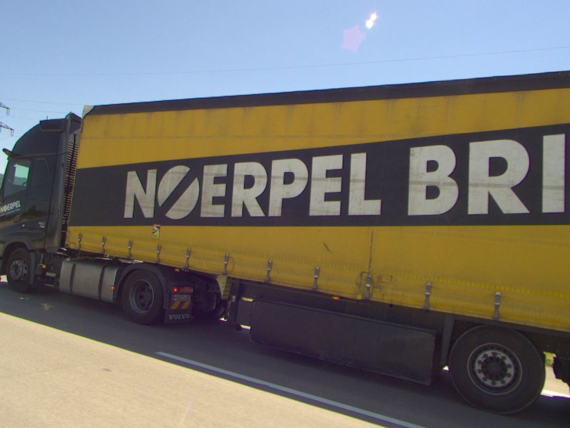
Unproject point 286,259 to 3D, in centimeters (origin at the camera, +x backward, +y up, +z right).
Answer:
(-714, -65, 2)

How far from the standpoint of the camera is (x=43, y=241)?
981 centimetres

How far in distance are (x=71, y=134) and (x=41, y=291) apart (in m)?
3.28

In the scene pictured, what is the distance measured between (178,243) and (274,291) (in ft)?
6.15

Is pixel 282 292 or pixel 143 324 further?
pixel 143 324

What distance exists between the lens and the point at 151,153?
8.72 m

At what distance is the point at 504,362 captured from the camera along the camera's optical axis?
19.6 ft

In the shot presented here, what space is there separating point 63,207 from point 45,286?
1.65m

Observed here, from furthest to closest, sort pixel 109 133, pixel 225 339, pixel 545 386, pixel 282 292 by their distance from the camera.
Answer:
pixel 109 133, pixel 225 339, pixel 282 292, pixel 545 386

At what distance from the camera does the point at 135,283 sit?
8475 mm

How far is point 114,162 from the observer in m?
9.13

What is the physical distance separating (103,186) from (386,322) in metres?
5.92

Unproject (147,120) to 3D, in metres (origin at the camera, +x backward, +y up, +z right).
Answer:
(-8.89, 1.67, -2.56)

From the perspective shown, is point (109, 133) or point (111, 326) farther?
point (109, 133)

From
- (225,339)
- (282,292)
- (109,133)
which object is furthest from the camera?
(109,133)

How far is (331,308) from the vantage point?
7325 millimetres

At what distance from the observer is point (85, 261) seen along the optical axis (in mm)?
9597

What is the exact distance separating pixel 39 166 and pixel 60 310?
3.50 m

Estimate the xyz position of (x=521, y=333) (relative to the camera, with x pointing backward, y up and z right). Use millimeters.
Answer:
(-6161, -1452, 2961)

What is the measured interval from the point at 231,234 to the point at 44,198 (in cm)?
475

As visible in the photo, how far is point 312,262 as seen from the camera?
6.95m

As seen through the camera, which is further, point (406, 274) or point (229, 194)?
point (229, 194)

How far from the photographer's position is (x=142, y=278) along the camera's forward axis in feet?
27.9
